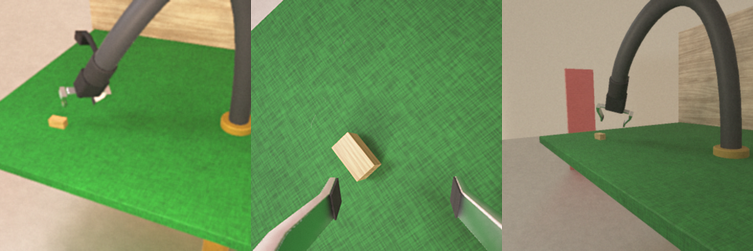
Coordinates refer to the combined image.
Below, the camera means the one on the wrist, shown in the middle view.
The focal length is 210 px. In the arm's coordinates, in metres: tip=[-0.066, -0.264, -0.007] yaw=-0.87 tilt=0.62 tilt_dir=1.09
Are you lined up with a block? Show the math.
Block: at (356, 156)
Where the gripper would land if lowered vertically: (412, 178)
Offset right in the picture ≈ -0.053 m
Offset up in the picture ≈ 0.022 m
Picture right, in the arm's axes = (cos(yaw), sin(yaw)) = (cos(-0.87), sin(-0.87)) = (0.645, -0.764)
Picture up, in the arm's axes = (-sin(yaw), cos(yaw)) = (0.764, 0.645)
Move = offset right · picture right + offset up · picture up = -0.053 · (0.645, -0.764) + 0.022 · (0.764, 0.645) = (-0.017, 0.055) m
Target = tip + move = (-0.066, -0.264) + (-0.017, 0.055) = (-0.083, -0.209) m
Length of the move = √((-0.017)² + 0.055²) = 0.058 m
Lined up (within 0.02 m)? 0.058 ≥ 0.02, so no
